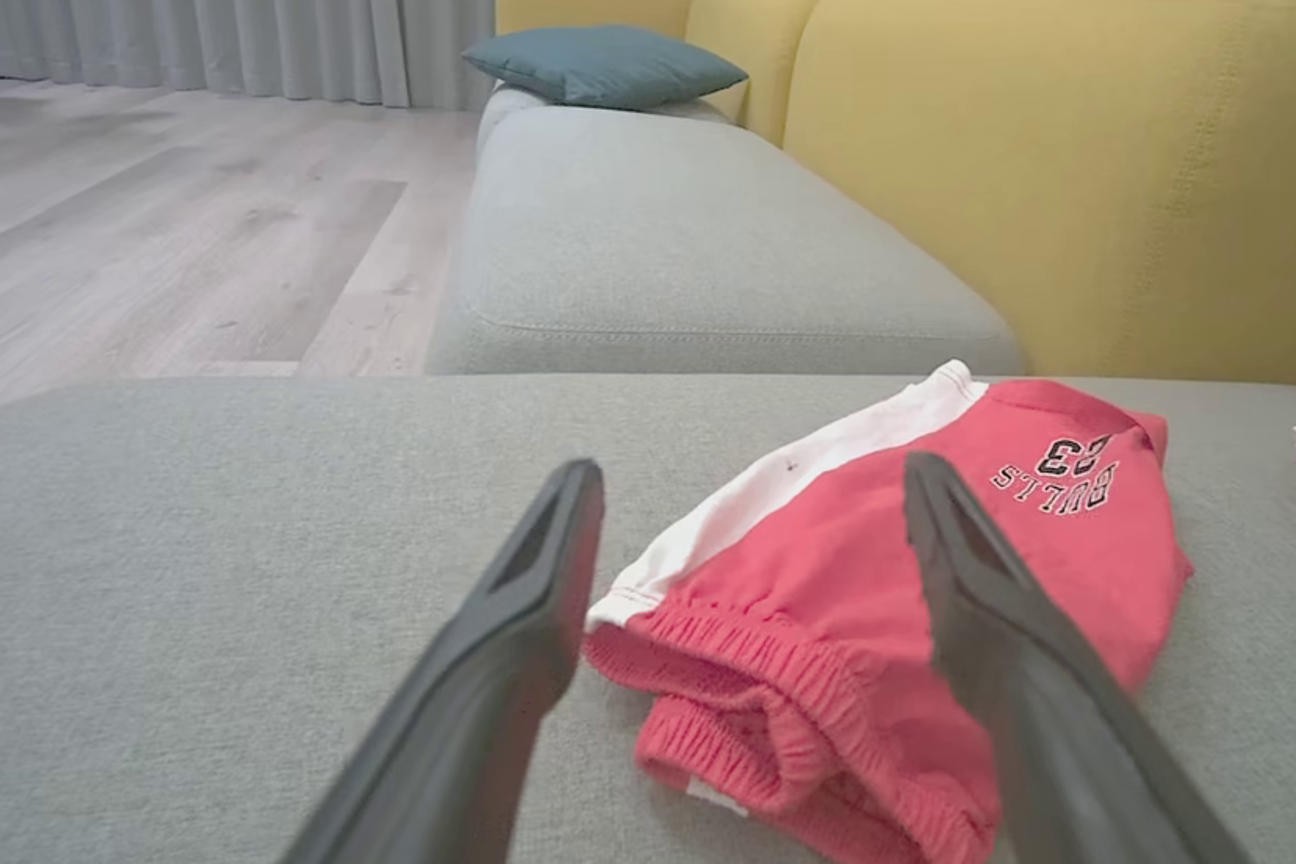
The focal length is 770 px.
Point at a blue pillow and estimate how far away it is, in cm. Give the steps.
Pixel: (612, 64)
Edges: (478, 67), (739, 67)
Apparent span = 739 − 478 = 261 px
True span ≈ 59.9 cm
Depth = focal length × true span ÷ apparent span = 770 × 59.9 ÷ 261 = 176.7 cm
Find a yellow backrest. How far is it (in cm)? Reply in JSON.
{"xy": [1134, 135], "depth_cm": 68.2}
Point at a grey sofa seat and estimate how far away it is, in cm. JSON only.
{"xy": [661, 249], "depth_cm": 74.1}
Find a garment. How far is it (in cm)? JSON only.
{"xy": [758, 620], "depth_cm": 22.1}
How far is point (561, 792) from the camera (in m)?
0.22
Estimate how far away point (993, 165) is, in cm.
88.6
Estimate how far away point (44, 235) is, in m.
1.55
